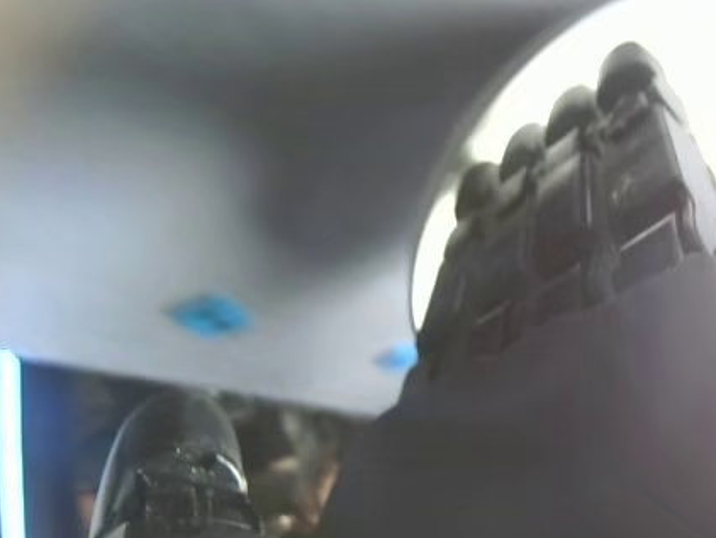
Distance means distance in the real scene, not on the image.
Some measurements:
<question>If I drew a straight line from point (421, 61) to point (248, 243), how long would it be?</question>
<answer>approx. 12.5 cm</answer>
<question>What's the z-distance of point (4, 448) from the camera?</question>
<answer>approx. 53.1 cm</answer>
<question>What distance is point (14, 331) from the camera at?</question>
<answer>approx. 29.4 cm</answer>
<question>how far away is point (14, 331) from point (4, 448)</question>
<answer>approx. 30.1 cm</answer>
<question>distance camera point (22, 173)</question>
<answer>approx. 19.4 cm</answer>
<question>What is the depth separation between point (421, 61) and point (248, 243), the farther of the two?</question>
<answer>approx. 8.6 cm</answer>
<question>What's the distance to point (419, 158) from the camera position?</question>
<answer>approx. 23.9 cm</answer>
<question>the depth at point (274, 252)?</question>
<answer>approx. 28.6 cm</answer>
